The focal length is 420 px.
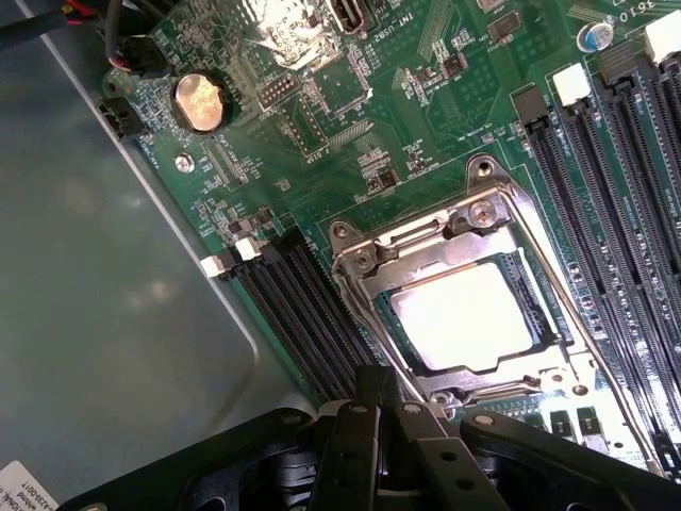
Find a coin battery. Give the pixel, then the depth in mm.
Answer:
(199, 101), 150 mm

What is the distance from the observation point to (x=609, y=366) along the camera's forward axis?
0.149m

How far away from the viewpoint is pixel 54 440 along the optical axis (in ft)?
0.383

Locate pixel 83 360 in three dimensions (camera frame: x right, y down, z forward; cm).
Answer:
(-8.1, 3.1, 13.0)

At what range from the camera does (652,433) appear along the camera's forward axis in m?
0.155

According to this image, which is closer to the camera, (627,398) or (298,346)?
(627,398)

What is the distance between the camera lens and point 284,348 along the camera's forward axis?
19.3cm

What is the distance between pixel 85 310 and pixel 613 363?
182 mm

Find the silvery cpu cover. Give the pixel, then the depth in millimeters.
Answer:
(367, 278), 158 millimeters

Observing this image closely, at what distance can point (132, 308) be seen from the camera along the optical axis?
150mm

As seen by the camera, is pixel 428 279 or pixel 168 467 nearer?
pixel 168 467

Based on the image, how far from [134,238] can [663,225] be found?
179 millimetres

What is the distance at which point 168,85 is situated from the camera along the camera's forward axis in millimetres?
157

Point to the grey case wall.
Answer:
(96, 298)

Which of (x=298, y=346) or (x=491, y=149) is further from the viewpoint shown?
(x=298, y=346)

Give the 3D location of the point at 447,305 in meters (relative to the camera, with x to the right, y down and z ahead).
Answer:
(0.039, 0.016, 0.151)

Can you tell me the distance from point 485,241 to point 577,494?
7.7 centimetres

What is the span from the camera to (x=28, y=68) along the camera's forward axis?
5.75 inches

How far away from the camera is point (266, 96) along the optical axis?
0.146 metres

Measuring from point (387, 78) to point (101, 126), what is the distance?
11.4 centimetres
